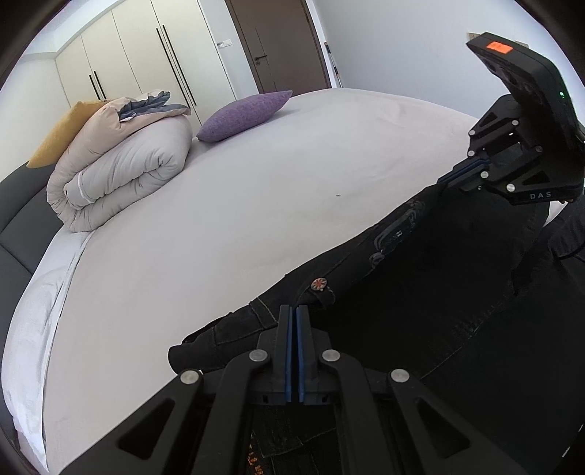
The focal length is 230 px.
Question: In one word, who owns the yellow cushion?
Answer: Unknown

Question: Looking at this photo, is point <324, 338> or point <274, 171> farther from where the picture was taken? Return JSON.
Answer: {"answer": "point <274, 171>"}

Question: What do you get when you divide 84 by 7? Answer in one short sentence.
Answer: 84 divided by 7 is 12.

Question: Please report the distance between the lens and the bed at <219, 219>. Report lengths in cm. Return JSON.
Answer: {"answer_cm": 40.2}

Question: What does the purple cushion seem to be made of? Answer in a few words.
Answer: Some kind of fabric

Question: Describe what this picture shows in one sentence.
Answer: A bedroom seen from above a bed with a pale sheet, with rolled-up bedding and cushions on it, a rumpled black cloth in front, and part of a black robotic device reaching in from the right.

